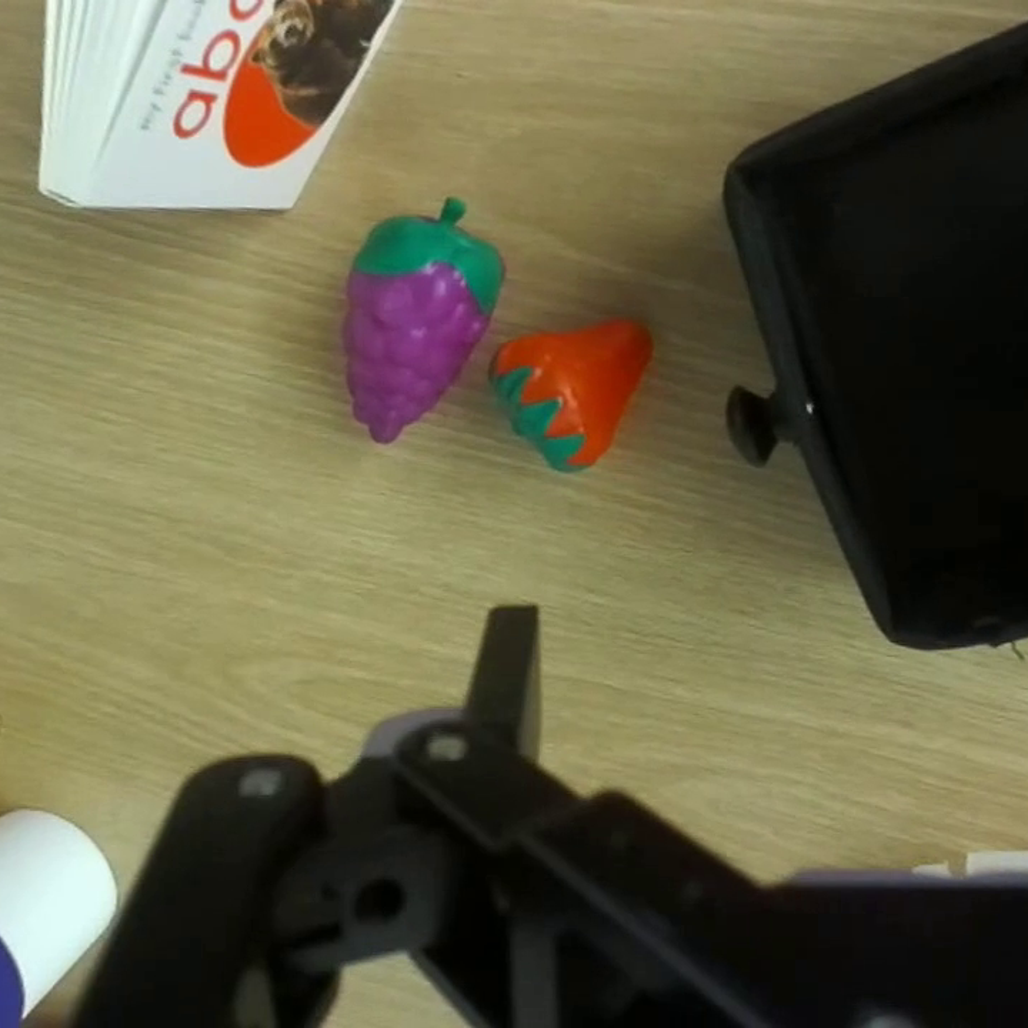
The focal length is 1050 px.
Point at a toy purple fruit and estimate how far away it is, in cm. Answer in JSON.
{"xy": [423, 290], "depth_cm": 30.3}
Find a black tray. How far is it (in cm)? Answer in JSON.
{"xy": [968, 404], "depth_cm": 32.2}
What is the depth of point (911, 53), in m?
0.299
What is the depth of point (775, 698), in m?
0.367
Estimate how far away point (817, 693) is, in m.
0.363
